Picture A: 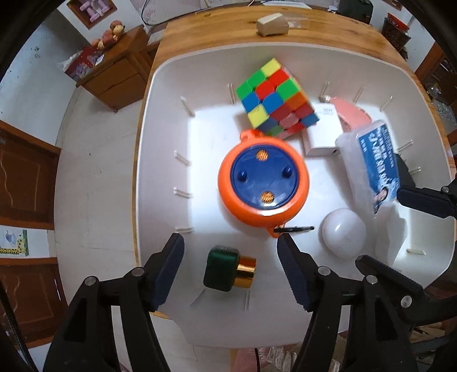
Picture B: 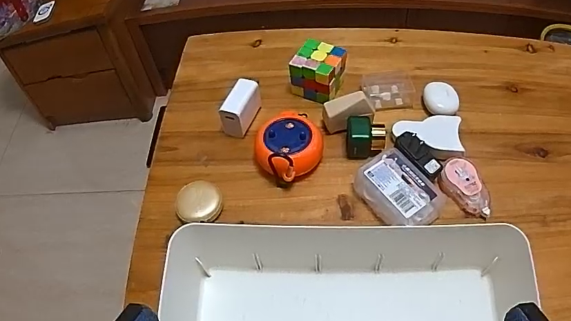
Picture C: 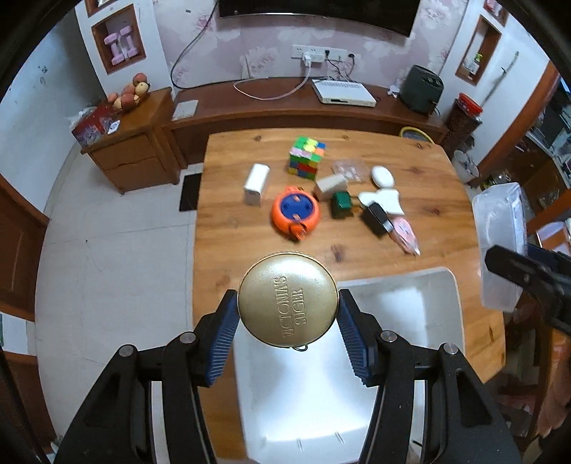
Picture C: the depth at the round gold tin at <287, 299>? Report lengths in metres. 0.103 m
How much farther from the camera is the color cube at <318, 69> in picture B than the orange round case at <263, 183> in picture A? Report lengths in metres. 0.402 m
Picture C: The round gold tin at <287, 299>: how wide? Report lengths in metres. 0.050 m
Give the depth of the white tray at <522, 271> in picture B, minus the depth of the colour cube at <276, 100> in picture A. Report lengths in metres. 0.243 m
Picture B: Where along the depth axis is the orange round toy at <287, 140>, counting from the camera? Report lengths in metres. 0.495 m
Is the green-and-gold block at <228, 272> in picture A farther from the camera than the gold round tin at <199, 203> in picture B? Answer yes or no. No
